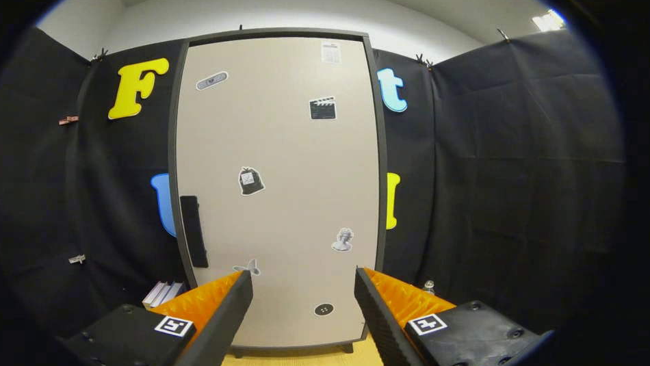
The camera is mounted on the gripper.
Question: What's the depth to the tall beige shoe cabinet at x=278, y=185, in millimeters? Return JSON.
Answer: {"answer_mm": 351}

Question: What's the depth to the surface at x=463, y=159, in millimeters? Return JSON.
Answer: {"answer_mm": 829}

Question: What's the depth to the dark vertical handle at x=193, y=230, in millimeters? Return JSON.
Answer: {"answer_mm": 319}

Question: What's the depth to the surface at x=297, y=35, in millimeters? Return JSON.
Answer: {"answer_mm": 332}

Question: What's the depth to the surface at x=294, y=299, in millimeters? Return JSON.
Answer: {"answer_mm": 372}

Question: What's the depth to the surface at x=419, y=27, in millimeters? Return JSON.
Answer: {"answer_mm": 1131}

